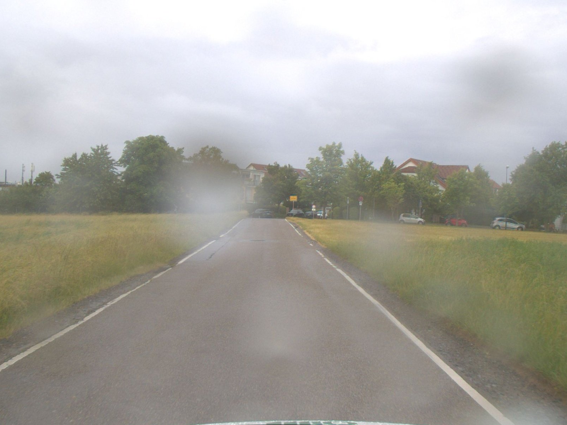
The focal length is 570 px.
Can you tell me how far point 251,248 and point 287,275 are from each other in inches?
342

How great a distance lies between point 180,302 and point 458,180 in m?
66.7

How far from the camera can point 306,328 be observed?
24.5ft

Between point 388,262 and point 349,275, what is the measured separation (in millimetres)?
1349

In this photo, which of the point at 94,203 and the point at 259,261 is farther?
the point at 94,203

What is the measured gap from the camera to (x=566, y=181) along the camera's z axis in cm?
6880

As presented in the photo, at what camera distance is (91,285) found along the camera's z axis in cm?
1101

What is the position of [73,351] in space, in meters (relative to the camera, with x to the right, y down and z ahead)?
(-2.27, 1.44, 6.20)

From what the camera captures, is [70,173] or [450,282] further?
[70,173]

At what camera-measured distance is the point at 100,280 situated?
11725 millimetres

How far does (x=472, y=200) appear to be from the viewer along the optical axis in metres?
79.9

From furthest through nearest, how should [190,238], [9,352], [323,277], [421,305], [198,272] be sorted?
[190,238] > [198,272] > [323,277] > [421,305] > [9,352]

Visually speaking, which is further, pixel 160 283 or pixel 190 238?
pixel 190 238

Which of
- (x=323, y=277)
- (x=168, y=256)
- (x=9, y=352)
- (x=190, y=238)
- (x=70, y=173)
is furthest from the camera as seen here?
(x=70, y=173)

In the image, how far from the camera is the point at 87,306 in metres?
9.11

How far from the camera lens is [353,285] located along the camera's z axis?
39.8 ft

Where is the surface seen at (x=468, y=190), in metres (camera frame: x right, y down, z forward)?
(23.20, -2.60, 71.87)

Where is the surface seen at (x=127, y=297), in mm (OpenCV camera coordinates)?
(-2741, 1425, 10070)

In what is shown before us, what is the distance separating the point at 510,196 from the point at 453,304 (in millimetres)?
66846

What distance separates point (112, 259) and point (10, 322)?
5.91 m

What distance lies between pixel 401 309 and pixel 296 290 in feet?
7.40

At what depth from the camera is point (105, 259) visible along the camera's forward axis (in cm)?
1186

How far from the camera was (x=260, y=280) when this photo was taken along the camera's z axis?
40.5ft
